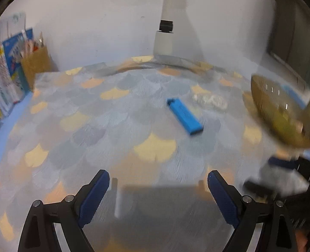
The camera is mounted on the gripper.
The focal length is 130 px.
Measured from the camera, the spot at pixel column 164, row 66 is 11.8 inches away.
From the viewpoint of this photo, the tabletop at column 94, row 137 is 6.6 inches away.
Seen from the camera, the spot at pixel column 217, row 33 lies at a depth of 12.3 inches.
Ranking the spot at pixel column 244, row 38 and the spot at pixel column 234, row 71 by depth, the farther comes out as the spot at pixel column 234, row 71.
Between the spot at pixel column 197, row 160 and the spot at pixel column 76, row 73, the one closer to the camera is the spot at pixel column 197, row 160.
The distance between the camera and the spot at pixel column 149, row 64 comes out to 11.3 inches.
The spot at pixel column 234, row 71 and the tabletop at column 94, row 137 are 20.2 inches apart.
